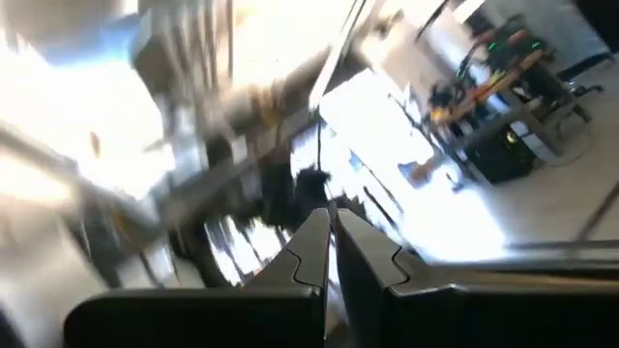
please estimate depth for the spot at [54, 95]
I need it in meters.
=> 2.27 meters.
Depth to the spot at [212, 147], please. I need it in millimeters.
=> I'd estimate 3581 millimeters.
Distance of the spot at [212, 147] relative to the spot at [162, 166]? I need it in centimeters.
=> I get 58 centimeters.
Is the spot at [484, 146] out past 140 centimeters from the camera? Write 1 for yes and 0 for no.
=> 1
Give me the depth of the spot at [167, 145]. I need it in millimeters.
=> About 3190 millimeters from the camera.
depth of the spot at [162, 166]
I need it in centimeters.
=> 325 centimeters.
